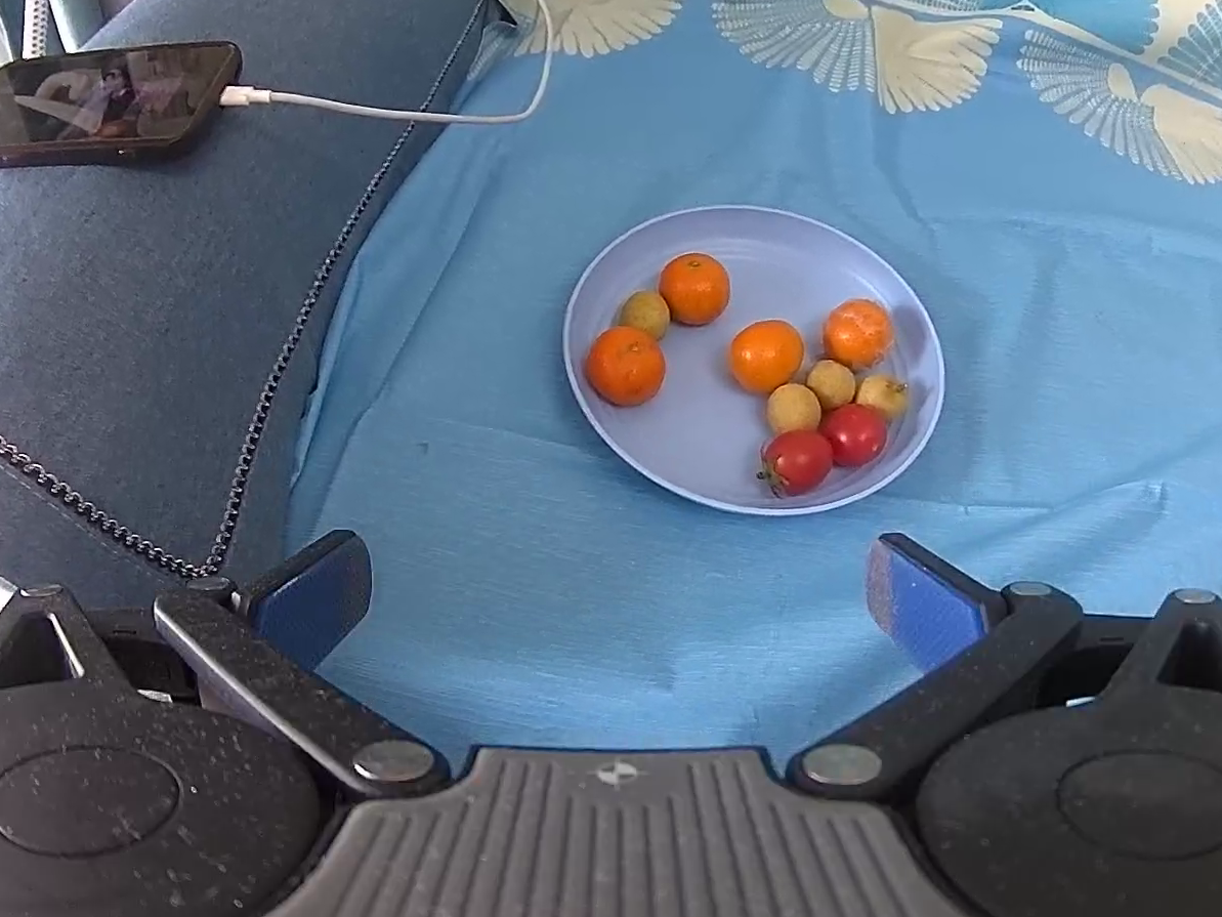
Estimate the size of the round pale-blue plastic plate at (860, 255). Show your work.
Actual size ≈ 19.4 cm
Edges: (564, 361), (943, 361)
Size in pixels = 943 − 564 = 379 px
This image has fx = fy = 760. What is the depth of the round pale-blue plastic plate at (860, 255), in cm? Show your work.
Depth = focal length × actual size / size in pixels = 760 × 19.4 / 379 = 38.9 cm
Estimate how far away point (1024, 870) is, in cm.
4.3
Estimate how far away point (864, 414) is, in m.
0.348
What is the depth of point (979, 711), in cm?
6.6
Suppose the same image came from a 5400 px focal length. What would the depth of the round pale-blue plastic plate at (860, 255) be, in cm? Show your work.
Depth = focal length × actual size / size in pixels = 5400 × 19.4 / 379 = 276.4 cm
